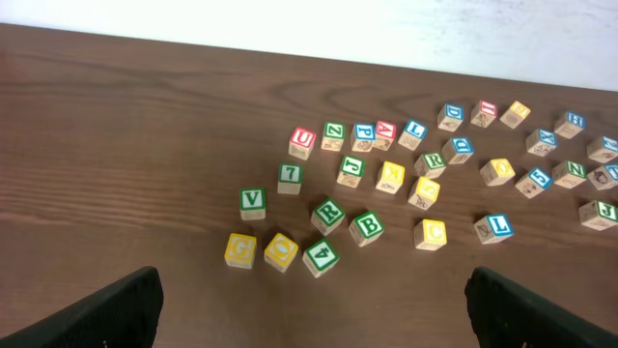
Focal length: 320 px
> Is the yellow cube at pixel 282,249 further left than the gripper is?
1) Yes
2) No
1)
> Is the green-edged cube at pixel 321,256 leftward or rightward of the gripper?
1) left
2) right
2)
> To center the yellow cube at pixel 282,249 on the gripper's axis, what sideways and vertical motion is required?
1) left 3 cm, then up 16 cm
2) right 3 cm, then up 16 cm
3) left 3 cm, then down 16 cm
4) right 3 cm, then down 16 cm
3)
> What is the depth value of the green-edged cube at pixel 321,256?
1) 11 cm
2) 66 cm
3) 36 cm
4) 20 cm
3)
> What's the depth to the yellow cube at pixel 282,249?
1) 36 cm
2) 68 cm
1)
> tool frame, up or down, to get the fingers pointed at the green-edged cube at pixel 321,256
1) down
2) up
1)
